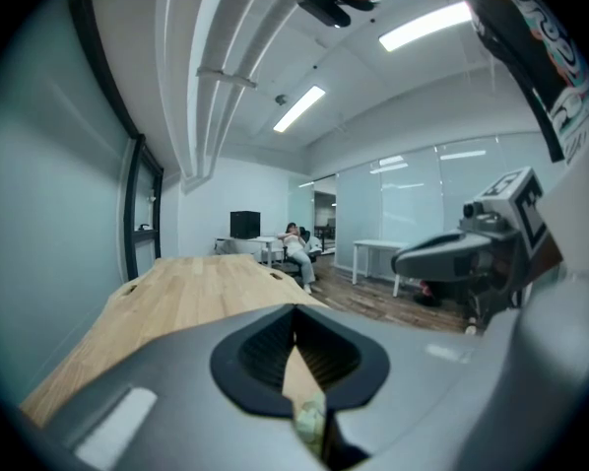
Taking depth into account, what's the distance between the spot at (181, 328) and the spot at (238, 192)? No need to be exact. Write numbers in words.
three hundred thirty-six centimetres

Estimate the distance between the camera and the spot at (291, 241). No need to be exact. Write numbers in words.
two hundred seventy-seven centimetres

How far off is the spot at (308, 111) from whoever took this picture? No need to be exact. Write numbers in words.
two hundred sixty-two centimetres

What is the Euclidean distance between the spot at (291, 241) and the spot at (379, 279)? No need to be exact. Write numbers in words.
one hundred ninety-seven centimetres

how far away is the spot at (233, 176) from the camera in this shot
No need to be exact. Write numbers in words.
three hundred fifteen centimetres

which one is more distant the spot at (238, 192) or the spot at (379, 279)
the spot at (238, 192)

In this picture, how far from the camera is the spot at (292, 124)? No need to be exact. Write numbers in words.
three hundred eight centimetres

